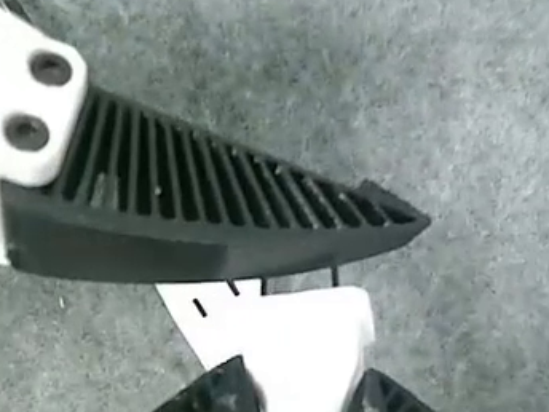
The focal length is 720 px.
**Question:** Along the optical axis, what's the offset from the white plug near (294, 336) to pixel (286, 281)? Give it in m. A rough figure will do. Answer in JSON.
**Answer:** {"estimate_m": 0.13}

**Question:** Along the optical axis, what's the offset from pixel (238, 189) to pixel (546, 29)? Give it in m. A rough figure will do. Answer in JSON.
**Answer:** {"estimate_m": 0.15}

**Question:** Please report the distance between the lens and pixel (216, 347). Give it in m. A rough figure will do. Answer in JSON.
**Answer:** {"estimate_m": 0.23}

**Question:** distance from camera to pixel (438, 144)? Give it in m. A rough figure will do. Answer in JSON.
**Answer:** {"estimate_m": 0.25}

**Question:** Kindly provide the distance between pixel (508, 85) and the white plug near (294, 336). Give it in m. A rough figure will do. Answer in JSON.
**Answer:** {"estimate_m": 0.17}

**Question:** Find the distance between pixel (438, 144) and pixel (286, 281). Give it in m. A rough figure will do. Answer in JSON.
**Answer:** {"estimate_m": 0.07}

